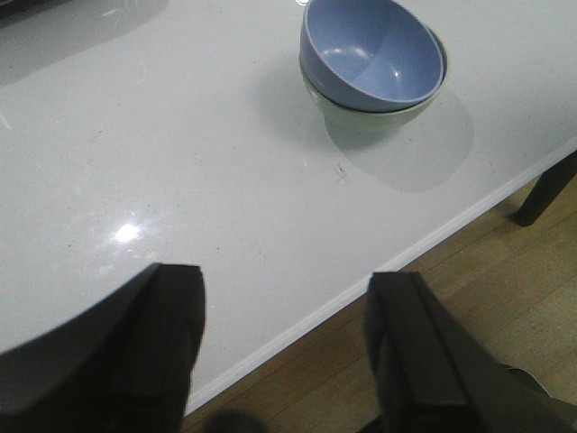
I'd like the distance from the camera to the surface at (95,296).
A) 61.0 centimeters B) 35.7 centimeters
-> B) 35.7 centimeters
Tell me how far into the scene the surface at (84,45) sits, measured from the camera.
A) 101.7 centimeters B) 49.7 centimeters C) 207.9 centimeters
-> B) 49.7 centimeters
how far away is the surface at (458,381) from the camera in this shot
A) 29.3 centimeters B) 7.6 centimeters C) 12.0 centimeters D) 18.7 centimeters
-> B) 7.6 centimeters
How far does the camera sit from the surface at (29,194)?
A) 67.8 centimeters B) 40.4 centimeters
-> B) 40.4 centimeters
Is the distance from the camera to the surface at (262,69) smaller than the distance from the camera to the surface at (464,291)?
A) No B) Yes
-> B) Yes
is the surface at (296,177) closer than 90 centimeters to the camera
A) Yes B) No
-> A) Yes
